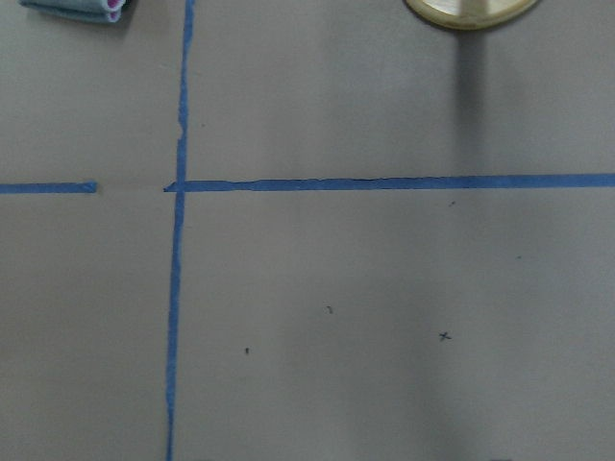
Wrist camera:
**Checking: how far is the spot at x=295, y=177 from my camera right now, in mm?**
I'd estimate 392 mm.

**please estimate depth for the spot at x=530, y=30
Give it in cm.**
Its depth is about 35.8 cm.

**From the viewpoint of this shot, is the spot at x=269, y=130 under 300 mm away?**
No.

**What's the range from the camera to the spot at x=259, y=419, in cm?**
The depth is 38.1 cm.

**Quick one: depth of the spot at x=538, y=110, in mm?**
It's roughly 352 mm from the lens.

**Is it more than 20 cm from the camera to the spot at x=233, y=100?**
Yes.

